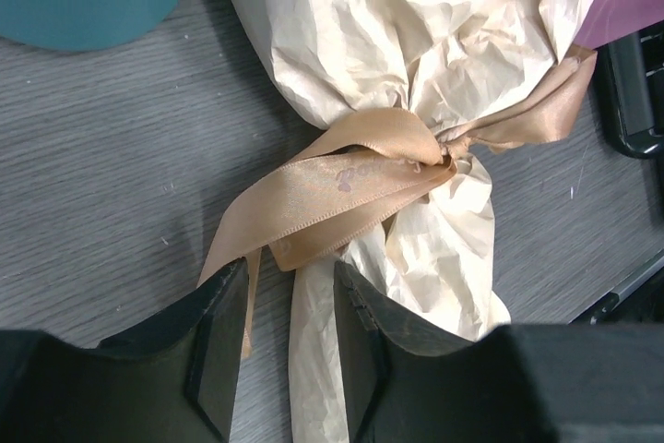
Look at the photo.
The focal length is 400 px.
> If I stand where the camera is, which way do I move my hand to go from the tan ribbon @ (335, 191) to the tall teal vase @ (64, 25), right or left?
left
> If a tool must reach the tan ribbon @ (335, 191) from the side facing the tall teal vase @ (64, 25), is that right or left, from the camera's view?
left
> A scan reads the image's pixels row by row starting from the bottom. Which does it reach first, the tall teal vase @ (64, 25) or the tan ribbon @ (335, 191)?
the tan ribbon
